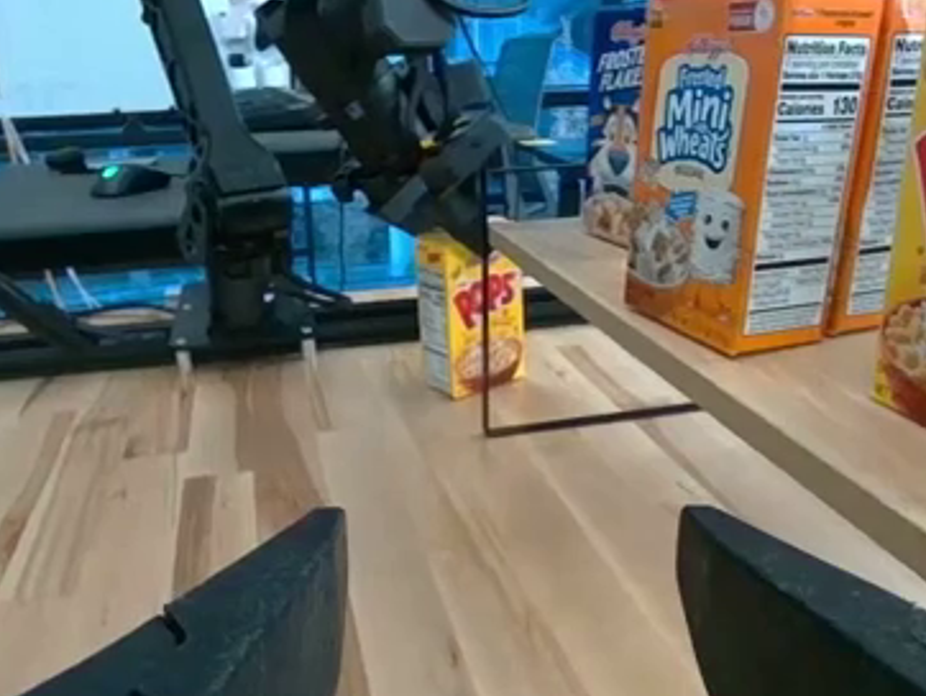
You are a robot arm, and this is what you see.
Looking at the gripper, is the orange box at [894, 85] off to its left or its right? right
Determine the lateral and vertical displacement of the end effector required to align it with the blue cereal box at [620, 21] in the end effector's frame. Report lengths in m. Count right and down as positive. (+0.078, -0.088)
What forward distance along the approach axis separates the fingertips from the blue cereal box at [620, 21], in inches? 14.6
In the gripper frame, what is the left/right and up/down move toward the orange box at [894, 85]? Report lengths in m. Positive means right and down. (+0.138, -0.057)
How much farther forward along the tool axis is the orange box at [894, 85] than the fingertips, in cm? 19.7
